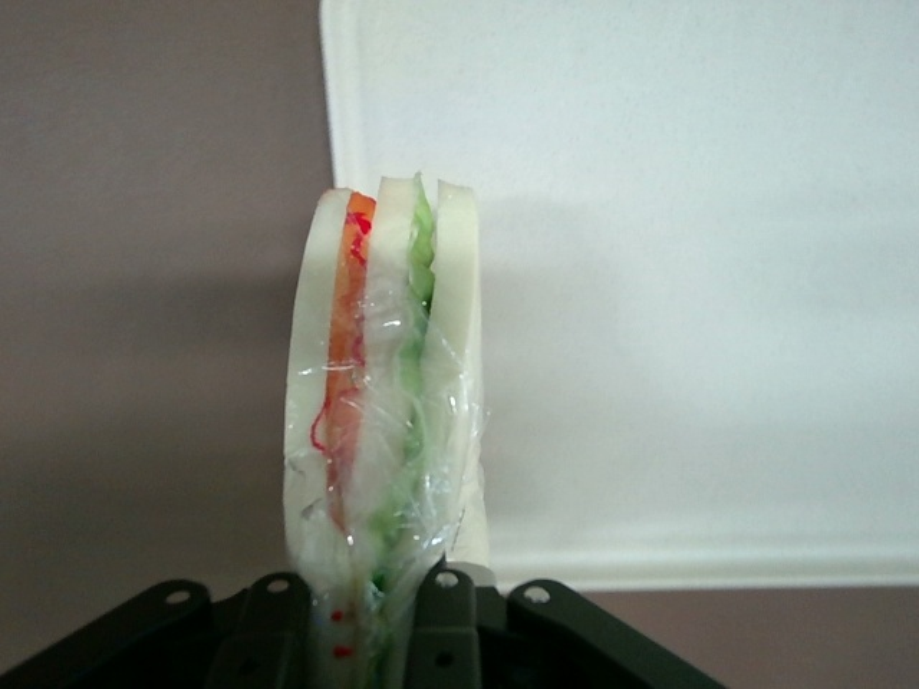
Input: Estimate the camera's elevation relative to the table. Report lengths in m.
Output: It's 0.229 m up.
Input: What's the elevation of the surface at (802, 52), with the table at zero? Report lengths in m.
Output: Its height is 0.000 m.
